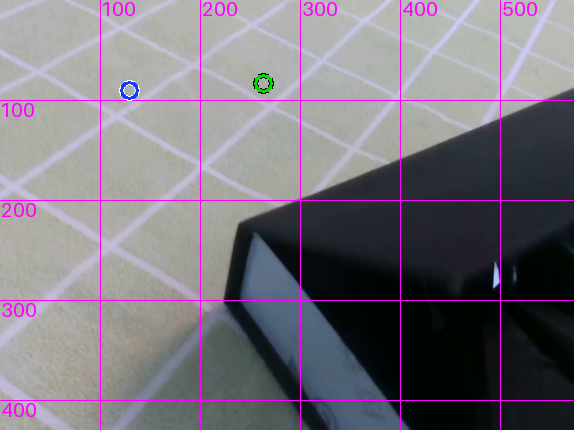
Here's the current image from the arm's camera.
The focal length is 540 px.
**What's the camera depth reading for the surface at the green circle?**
0.234 meters

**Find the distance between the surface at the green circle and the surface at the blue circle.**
0.056 meters

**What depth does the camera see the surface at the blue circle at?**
0.215 meters

